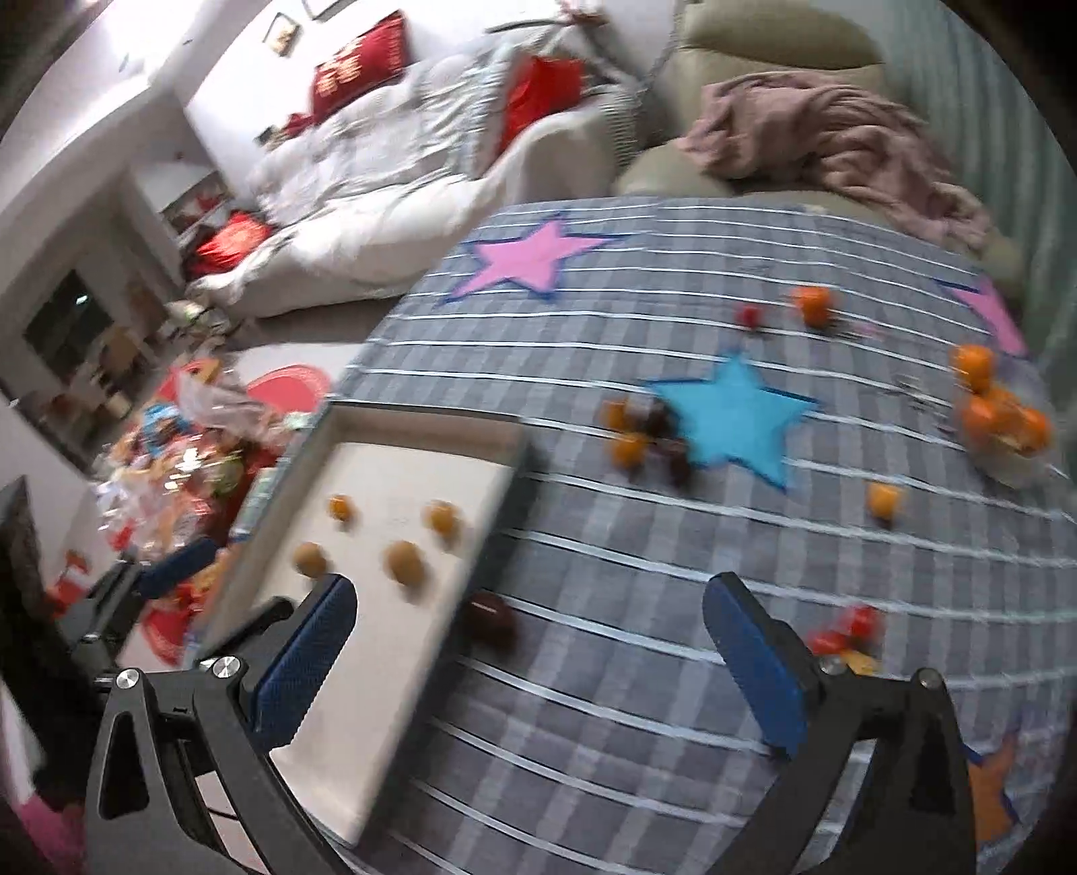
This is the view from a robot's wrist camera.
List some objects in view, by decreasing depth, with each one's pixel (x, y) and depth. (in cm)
1. red cushion: [242, 233]; 180.0 cm
2. white shallow box: [362, 482]; 31.7 cm
3. small orange fruit: [340, 507]; 29.2 cm
4. red cherry tomato: [750, 316]; 28.4 cm
5. small orange fruit: [614, 416]; 26.6 cm
6. small orange fruit: [814, 303]; 25.9 cm
7. small orange fruit: [627, 449]; 24.8 cm
8. red cherry tomato: [824, 642]; 15.2 cm
9. red cherry tomato: [862, 622]; 14.6 cm

